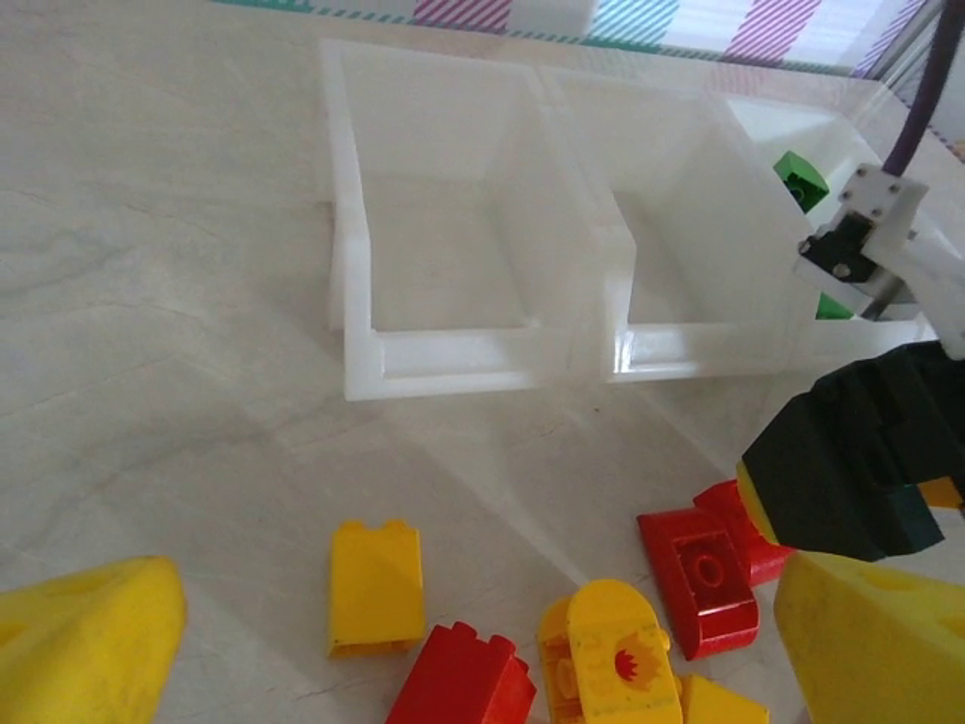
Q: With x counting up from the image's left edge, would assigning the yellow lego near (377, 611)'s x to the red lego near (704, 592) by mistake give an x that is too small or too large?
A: Too small.
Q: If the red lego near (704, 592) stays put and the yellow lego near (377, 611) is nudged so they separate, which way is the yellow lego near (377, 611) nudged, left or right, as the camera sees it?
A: Left.
